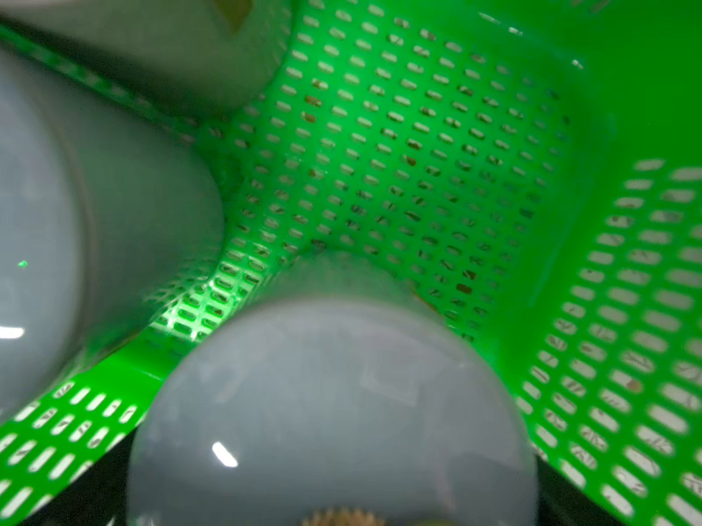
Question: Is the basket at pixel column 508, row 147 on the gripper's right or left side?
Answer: Right.

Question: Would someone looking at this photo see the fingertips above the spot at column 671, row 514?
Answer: Yes.

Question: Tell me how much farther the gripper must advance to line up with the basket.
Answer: 7.6 centimetres.

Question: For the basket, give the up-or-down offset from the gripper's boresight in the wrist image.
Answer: Up: 7.0 centimetres.

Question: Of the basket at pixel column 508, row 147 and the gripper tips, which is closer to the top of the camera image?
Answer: The basket at pixel column 508, row 147.

